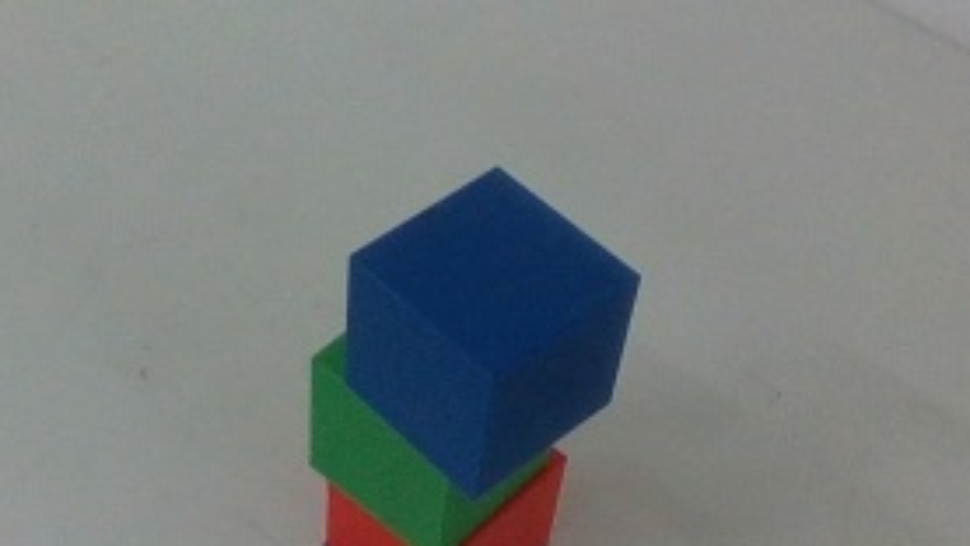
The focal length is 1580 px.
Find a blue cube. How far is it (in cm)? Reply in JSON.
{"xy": [492, 299], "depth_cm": 37.8}
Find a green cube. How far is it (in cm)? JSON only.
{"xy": [369, 456], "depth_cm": 43.4}
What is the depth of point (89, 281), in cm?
57.0
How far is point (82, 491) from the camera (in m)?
0.510
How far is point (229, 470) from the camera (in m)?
0.516
